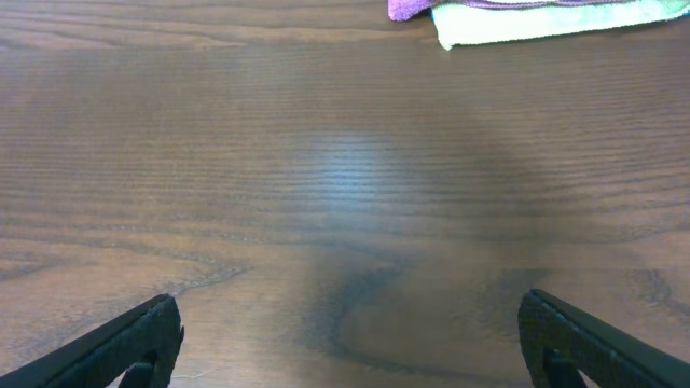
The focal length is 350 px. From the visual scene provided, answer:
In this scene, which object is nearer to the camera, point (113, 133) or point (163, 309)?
point (163, 309)

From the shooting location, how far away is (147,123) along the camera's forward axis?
0.240 meters

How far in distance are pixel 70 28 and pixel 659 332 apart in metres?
0.451

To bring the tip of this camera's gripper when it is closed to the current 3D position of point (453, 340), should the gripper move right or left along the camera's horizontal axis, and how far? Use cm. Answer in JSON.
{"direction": "right", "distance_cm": 5.4}

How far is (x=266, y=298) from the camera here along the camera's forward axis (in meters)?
0.180

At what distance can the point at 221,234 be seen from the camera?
0.198 meters

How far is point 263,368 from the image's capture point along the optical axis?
165mm

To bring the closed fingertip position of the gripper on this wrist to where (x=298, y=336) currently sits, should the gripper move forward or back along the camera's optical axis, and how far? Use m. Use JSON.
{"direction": "forward", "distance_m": 0.076}

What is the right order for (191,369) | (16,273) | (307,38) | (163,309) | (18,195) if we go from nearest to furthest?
1. (163,309)
2. (191,369)
3. (16,273)
4. (18,195)
5. (307,38)

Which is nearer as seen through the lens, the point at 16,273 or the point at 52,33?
the point at 16,273

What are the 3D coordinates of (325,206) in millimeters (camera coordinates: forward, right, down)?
(204, -10, 8)

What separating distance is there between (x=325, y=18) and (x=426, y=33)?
8.3 cm

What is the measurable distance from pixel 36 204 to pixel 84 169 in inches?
1.29

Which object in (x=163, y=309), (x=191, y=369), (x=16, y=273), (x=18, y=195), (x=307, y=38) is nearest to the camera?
(x=163, y=309)

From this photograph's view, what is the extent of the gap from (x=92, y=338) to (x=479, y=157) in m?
0.206

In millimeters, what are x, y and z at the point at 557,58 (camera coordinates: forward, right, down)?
(255, 159, -99)

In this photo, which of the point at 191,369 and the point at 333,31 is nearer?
the point at 191,369

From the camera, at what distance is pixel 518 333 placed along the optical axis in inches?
6.61

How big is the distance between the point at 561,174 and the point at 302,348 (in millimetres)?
178

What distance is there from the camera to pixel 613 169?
0.685 feet

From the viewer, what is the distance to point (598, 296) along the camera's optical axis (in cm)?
17.4

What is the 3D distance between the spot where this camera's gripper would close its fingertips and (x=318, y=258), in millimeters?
96

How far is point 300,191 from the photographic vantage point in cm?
21.0

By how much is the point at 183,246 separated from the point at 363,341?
4.37 inches

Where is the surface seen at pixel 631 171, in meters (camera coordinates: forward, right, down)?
(0.207, 0.173, -0.012)

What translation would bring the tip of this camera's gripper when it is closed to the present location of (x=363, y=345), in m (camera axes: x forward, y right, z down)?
(0.073, 0.011, 0.039)

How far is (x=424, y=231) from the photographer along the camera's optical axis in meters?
0.195
